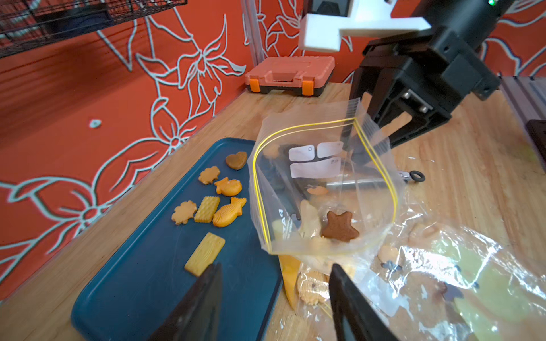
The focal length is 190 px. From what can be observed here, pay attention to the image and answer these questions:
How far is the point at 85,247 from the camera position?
340 millimetres

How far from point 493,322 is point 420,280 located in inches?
2.49

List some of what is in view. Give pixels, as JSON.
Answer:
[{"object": "brown star", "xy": [339, 226]}]

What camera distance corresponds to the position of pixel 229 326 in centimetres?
22.5

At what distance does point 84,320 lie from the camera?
0.257m

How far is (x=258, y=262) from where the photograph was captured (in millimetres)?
269

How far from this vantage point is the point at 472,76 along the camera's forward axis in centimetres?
13.5

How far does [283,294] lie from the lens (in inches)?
9.61

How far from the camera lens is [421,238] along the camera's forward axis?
262 millimetres

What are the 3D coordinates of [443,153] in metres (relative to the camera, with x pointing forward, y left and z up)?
(0.360, -0.314, 0.019)

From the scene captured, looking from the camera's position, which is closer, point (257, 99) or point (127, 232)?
point (127, 232)

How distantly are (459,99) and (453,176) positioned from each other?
247 millimetres

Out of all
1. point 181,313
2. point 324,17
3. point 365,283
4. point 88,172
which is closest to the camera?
point 181,313

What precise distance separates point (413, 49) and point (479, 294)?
259mm

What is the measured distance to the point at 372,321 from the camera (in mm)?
64

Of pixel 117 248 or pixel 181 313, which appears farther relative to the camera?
pixel 117 248

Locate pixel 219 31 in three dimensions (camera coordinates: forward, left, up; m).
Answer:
(0.610, 0.182, 0.399)

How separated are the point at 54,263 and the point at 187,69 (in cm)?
47.7
